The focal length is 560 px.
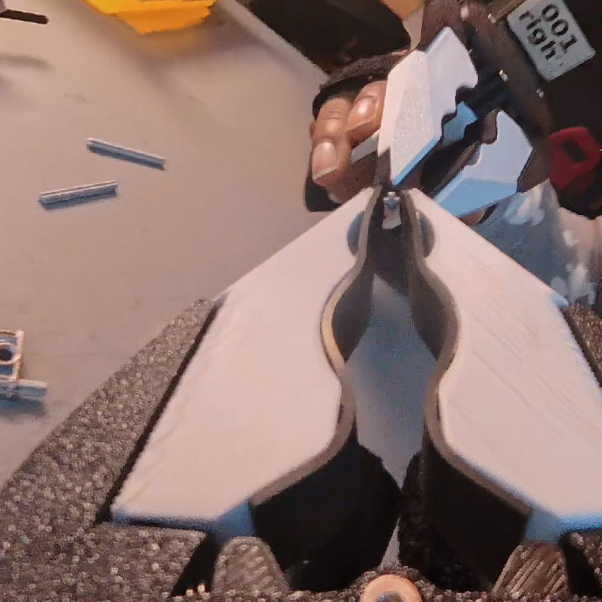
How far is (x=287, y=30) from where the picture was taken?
2.216 ft

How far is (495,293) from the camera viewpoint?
0.094 metres

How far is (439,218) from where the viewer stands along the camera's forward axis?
0.117 meters

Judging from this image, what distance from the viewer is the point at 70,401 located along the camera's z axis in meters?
0.194

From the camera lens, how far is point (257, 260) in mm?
309

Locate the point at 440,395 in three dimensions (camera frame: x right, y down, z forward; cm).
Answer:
(2.0, 1.3, 7.8)

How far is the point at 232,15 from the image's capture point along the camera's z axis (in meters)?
0.596

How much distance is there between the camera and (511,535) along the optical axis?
0.066 metres

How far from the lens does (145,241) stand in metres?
0.265

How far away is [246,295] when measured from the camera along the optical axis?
101 mm
